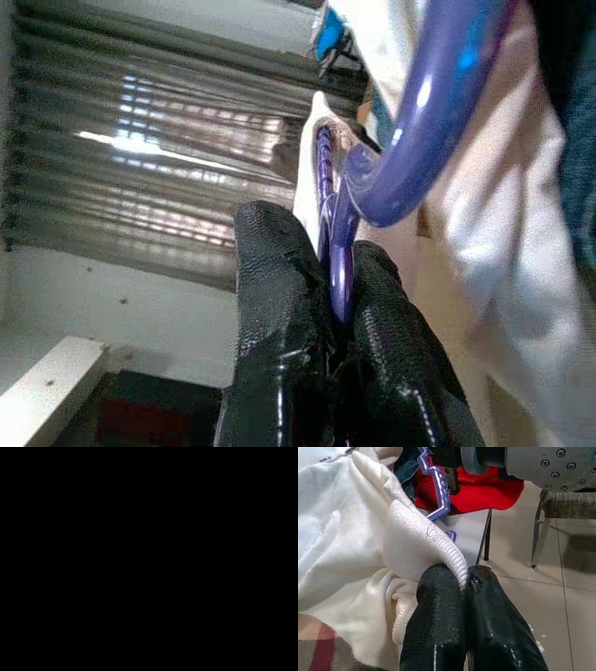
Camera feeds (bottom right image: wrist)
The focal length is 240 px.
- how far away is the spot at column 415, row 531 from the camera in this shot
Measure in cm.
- 9.3 centimetres
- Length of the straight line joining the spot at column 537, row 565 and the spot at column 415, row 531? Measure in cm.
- 120.5 centimetres
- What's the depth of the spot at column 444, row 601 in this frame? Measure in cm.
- 6.6 centimetres
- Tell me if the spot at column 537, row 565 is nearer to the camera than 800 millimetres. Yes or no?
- no
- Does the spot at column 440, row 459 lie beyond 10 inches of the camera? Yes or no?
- no
